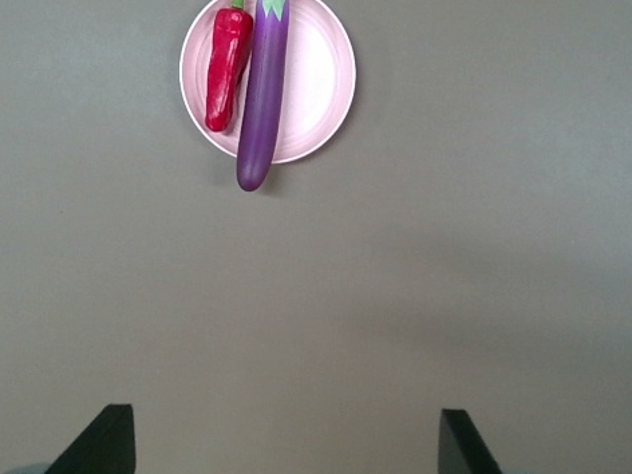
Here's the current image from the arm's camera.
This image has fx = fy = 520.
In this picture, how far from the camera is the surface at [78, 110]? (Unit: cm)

Roughly 62.0 cm.

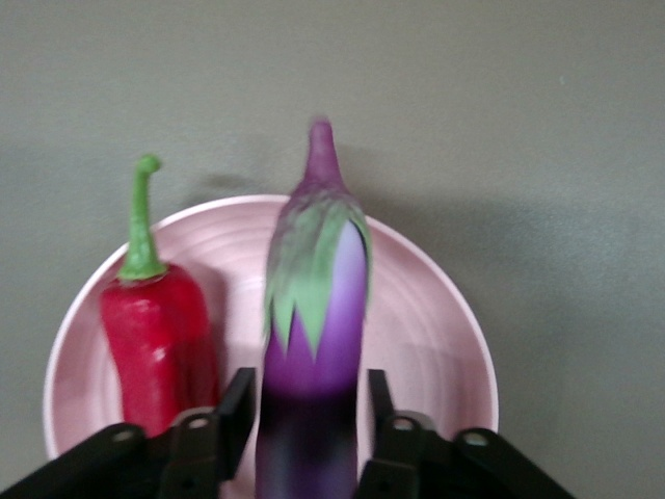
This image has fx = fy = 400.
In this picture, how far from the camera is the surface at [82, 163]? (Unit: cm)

Roughly 19.0 cm.

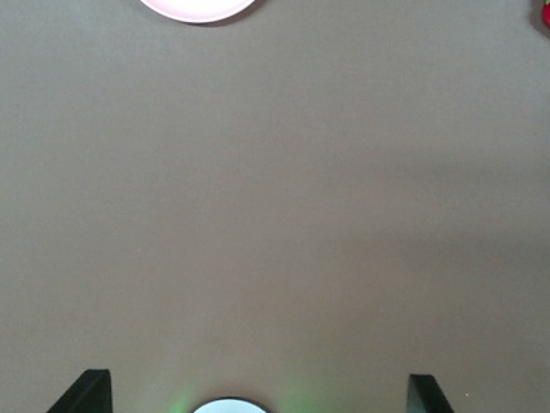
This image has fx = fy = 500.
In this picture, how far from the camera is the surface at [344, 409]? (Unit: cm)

Roughly 73.3 cm.

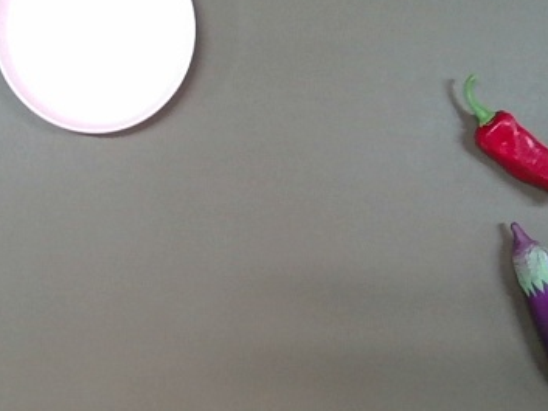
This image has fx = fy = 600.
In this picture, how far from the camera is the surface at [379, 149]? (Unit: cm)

Roughly 67.0 cm.

